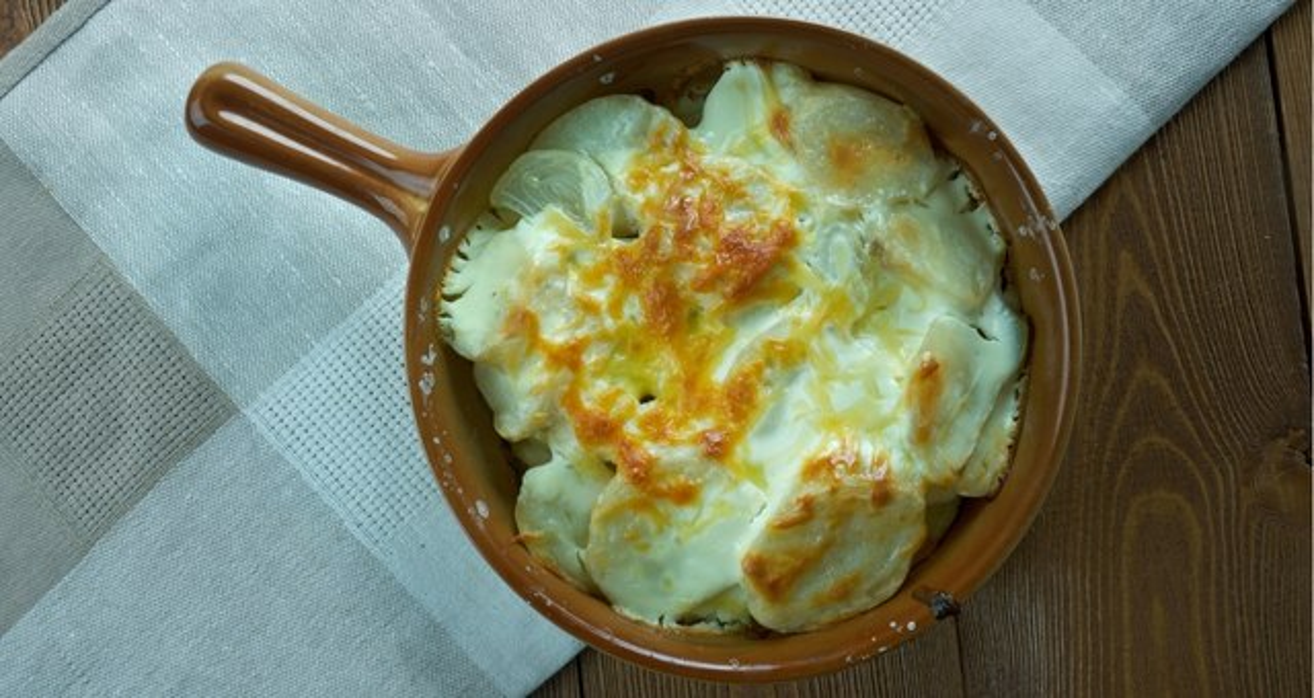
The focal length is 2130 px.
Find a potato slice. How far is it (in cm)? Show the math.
Pixel: (834, 540)
Opposite edges: (758, 621), (896, 475)
Size in pixels = √((896 - 758)² + (621 - 475)²) = 201 px
Physical size ≈ 5.4 cm
Distance = focal length · physical size / size in pixels = 2130 · 5.4 / 201 = 57.2 cm
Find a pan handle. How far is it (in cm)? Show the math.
Pixel: (313, 146)
Opposite edges: (191, 91), (428, 200)
Size in pixels = √((428 - 191)² + (200 - 91)²) = 261 px
Physical size ≈ 7.2 cm
Distance = focal length · physical size / size in pixels = 2130 · 7.2 / 261 = 58.8 cm
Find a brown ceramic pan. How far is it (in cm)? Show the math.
Pixel: (465, 413)
Opposite edges: (187, 99), (1050, 475)
Size in pixels = √((1050 - 187)² + (475 - 99)²) = 941 px
Physical size ≈ 25.9 cm
Distance = focal length · physical size / size in pixels = 2130 · 25.9 / 941 = 58.6 cm
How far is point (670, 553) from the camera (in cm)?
58.1
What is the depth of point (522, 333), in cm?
58.3
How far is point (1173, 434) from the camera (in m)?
0.671
